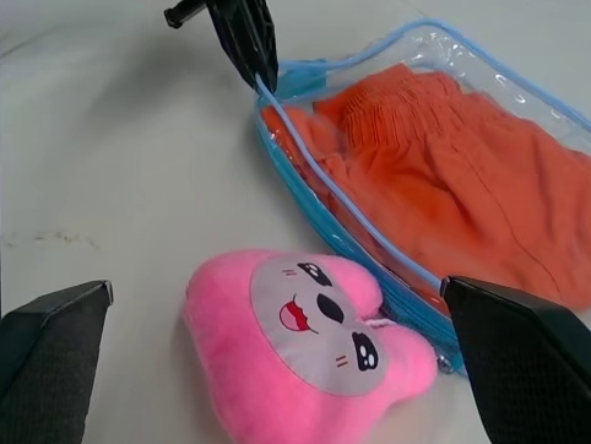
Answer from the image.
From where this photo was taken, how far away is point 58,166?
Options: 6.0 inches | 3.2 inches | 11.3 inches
11.3 inches
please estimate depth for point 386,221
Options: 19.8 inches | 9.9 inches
9.9 inches
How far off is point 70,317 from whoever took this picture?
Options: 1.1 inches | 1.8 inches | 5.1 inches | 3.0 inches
3.0 inches
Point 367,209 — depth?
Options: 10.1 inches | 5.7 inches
10.1 inches
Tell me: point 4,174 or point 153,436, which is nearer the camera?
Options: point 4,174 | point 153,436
point 153,436
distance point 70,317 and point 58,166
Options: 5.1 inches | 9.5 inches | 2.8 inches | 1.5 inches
9.5 inches
